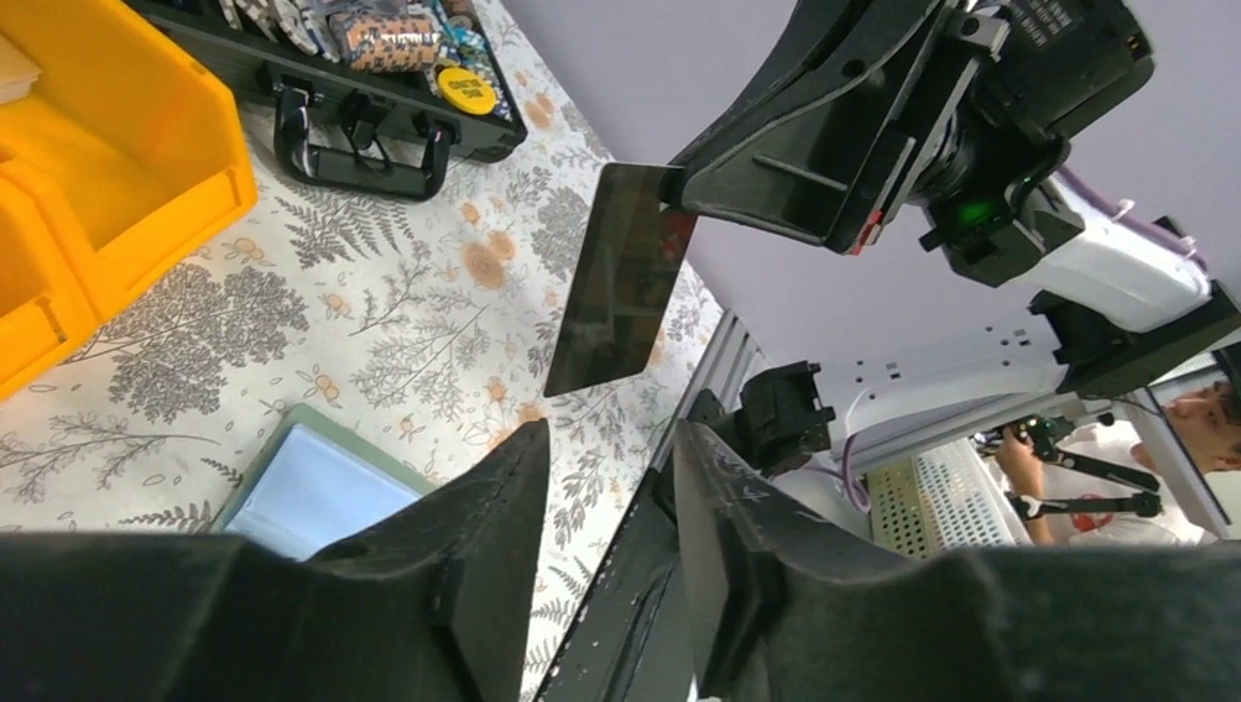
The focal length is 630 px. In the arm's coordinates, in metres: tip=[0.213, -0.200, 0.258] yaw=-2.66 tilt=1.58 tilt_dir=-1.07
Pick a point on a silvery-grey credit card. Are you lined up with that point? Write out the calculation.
Silvery-grey credit card: at (635, 244)
Where the gripper would land if lowered straight down: (220, 652)
Error right in the picture ≈ 0.012 m
Error up in the picture ≈ 0.085 m
Picture right, in the arm's axes = (cos(yaw), sin(yaw)) = (cos(-2.66), sin(-2.66)) = (-0.886, -0.463)
Picture up, in the arm's axes = (-sin(yaw), cos(yaw)) = (0.463, -0.886)
Move = error right × picture right + error up × picture up = 0.012 × (-0.886, -0.463) + 0.085 × (0.463, -0.886) = (0.029, -0.081) m
New position = tip + move = (0.213, -0.200) + (0.029, -0.081) = (0.242, -0.281) m
Length of the move = √(0.029² + (-0.081)²) = 0.086 m
Lined up (within 0.02 m)? 0.086 ≥ 0.02, so no
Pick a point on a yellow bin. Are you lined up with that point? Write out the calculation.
Yellow bin: at (126, 174)
Where the gripper would land if lowered straight down: (220, 652)
Error right in the picture ≈ -0.141 m
Error up in the picture ≈ 0.216 m
Picture right, in the arm's axes = (cos(yaw), sin(yaw)) = (cos(-2.66), sin(-2.66)) = (-0.886, -0.463)
Picture up, in the arm's axes = (-sin(yaw), cos(yaw)) = (0.463, -0.886)
Move = error right × picture right + error up × picture up = -0.141 × (-0.886, -0.463) + 0.216 × (0.463, -0.886) = (0.225, -0.126) m
New position = tip + move = (0.213, -0.200) + (0.225, -0.126) = (0.438, -0.326) m
Length of the move = √(0.225² + (-0.126)²) = 0.258 m
Lined up (within 0.02 m)? 0.258 ≥ 0.02, so no
